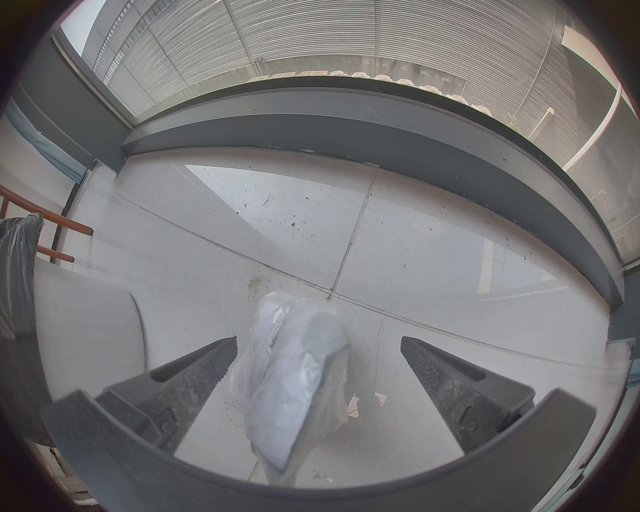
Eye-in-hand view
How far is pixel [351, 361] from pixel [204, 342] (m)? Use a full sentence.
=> Pixel [204, 342] lies at a distance from pixel [351, 361] of about 0.150 metres.
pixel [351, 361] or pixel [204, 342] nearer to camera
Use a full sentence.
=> Looking at pixel [351, 361] and pixel [204, 342], what sits nearer the lens is pixel [351, 361].
